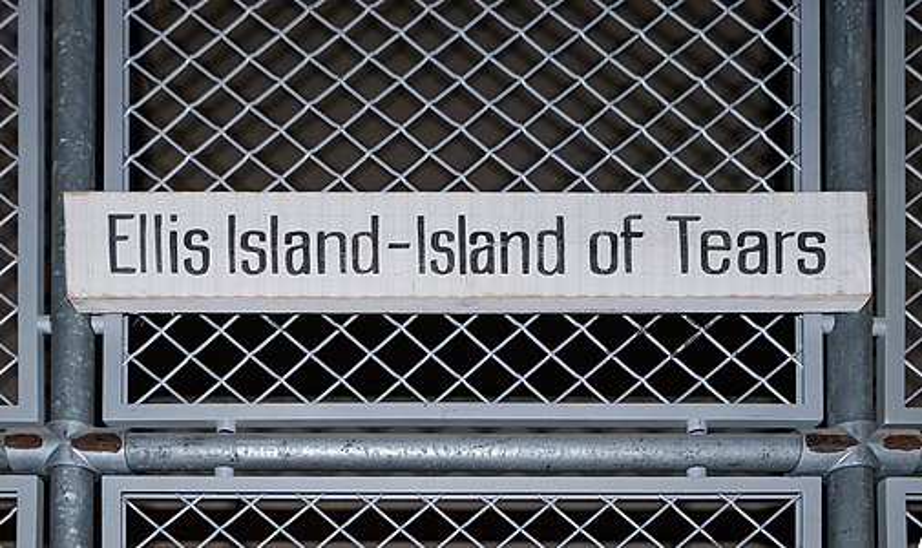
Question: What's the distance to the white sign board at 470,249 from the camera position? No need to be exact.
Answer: around 210 centimetres

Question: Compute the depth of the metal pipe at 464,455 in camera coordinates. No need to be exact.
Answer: around 218 centimetres

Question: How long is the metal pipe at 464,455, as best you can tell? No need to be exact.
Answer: around 78 centimetres

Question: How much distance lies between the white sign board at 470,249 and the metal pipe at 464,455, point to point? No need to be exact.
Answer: around 25 centimetres

